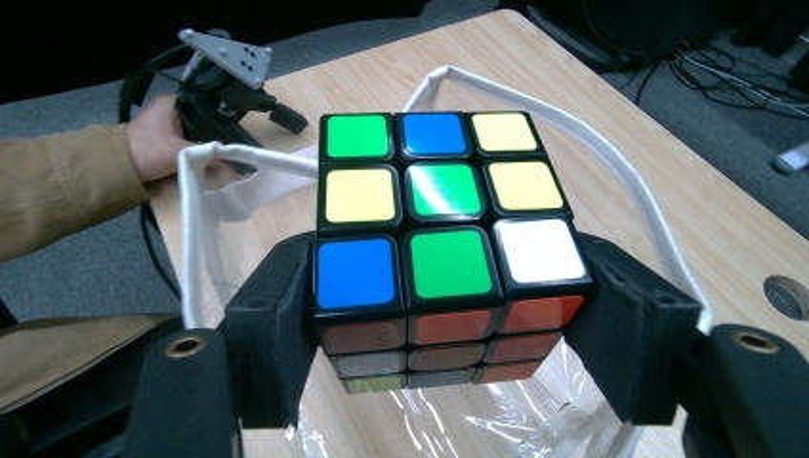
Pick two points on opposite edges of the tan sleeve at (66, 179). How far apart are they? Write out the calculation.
Actual size ≈ 9.0 cm
Edges: (60, 135), (75, 231)
Size in the image = sqrt((75 - 60)^2 + (231 - 135)^2) = 97 px
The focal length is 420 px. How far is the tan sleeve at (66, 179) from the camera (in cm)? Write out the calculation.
Depth = focal length * actual size / size in the image = 420 * 9.0 / 97 = 39.0 cm
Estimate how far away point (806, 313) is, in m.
0.412
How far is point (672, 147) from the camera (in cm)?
53.1
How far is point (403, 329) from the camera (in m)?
0.084
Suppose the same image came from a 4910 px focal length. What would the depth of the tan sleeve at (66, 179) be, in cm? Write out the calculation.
Depth = focal length * actual size / size in the image = 4910 * 9.0 / 97 = 455.6 cm
